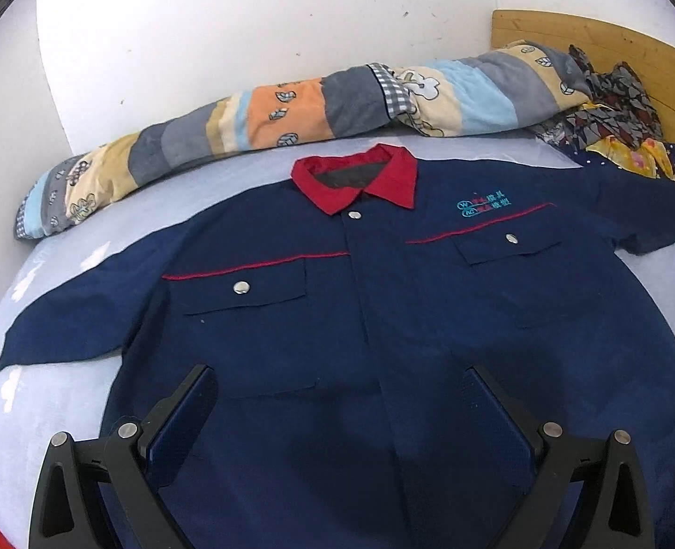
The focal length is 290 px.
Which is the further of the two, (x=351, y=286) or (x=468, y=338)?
(x=351, y=286)

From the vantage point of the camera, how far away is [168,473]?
0.060m

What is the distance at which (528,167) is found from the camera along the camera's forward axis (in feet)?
1.258

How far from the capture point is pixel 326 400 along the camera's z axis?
7.09 inches

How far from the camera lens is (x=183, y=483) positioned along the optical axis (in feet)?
0.454

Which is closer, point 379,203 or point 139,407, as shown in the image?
point 139,407

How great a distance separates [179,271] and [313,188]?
0.204 m

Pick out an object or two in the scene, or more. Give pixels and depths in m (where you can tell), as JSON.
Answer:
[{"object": "rolled patchwork quilt", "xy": [296, 110], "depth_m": 0.520}, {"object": "navy work jacket", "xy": [390, 321], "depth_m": 0.214}, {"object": "light blue bed sheet", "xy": [62, 392]}, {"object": "red collar", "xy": [357, 180], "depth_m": 0.384}]

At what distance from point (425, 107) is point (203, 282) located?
1.738 feet

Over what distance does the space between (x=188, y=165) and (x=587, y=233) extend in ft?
2.465

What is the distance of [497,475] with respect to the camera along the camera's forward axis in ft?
0.407

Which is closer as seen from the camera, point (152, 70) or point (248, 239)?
point (248, 239)

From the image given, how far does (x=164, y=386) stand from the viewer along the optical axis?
18.6 cm

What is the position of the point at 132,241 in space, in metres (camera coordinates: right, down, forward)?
(-0.355, -0.059, 0.407)

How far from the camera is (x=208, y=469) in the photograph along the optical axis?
148 millimetres

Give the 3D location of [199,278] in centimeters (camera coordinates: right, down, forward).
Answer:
(-14.3, 0.4, 27.7)

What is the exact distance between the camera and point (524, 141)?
1.661 ft

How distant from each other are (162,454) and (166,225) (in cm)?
45.2
